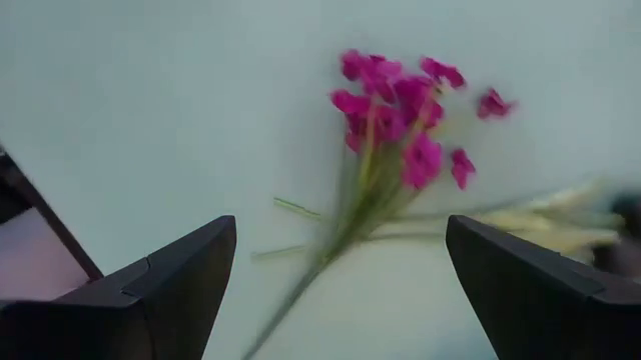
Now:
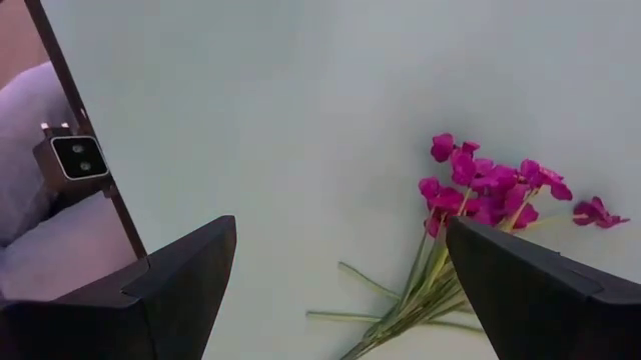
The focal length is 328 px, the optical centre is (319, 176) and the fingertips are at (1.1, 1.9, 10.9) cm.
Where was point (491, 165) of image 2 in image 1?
[395, 69]
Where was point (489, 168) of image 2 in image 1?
[393, 72]
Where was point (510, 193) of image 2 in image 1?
[418, 96]
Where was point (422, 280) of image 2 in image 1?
[352, 196]
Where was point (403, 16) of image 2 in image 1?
out of view
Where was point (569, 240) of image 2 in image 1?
[475, 133]
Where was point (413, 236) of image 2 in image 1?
[338, 156]
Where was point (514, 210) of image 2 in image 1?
[424, 112]
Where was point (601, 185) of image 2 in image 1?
[493, 76]
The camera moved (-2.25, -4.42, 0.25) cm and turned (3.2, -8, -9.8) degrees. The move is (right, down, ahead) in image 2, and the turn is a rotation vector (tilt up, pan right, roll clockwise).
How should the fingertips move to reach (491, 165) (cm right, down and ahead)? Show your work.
Match in image 1: (395, 69)
Lens distortion: small
Corrected for the turn = (395, 69) rotated by (-3.2, 8, 9.8) degrees = (460, 103)
Parallax in y = 103 - 165 = -62 px
Pixels from centre = 103 - 176 = -73 px
Depth = (focal length * move down - pixels from centre * move ahead) / parallax = (328 * (-4.42) - (-73) * 0.25) / (-62) = (-1449.76 - (-18.25)) / (-62) = -1431.51 / (-62) = 23.1 cm
Right of the camera = (x - centre x) * depth / focal length = (491 - 319) * 23.1 / 328 = 12.1 cm
Down from the camera = (y - centre y) * depth / focal length = (165 - 176) * 23.1 / 328 = -0.8 cm
From the fingertips = (right, down, depth) - fingertips = (12.1, -0.8, 23.1) - (1.1, 1.9, 10.9) = (11.0, -2.7, 12.2) cm
Would closing now pinch that exact spot? no
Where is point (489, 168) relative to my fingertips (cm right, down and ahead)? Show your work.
Match in image 1: (393, 72)
Lens distortion: small
Corrected for the turn = (393, 72) rotated by (-3.2, 8, 9.8) degrees = (457, 106)
Parallax in y = 106 - 168 = -62 px
Pixels from centre = 106 - 176 = -70 px
Depth = (focal length * move down - pixels from centre * move ahead) / parallax = (328 * (-4.42) - (-70) * 0.25) / (-62) = (-1449.76 - (-17.5)) / (-62) = -1432.26 / (-62) = 23.1 cm
Right of the camera = (x - centre x) * depth / focal length = (489 - 319) * 23.1 / 328 = 12.0 cm
Down from the camera = (y - centre y) * depth / focal length = (168 - 176) * 23.1 / 328 = -0.6 cm
From the fingertips = (right, down, depth) - fingertips = (12.0, -0.6, 23.1) - (1.1, 1.9, 10.9) = (10.9, -2.5, 12.2) cm
Would closing now pinch that exact spot? no
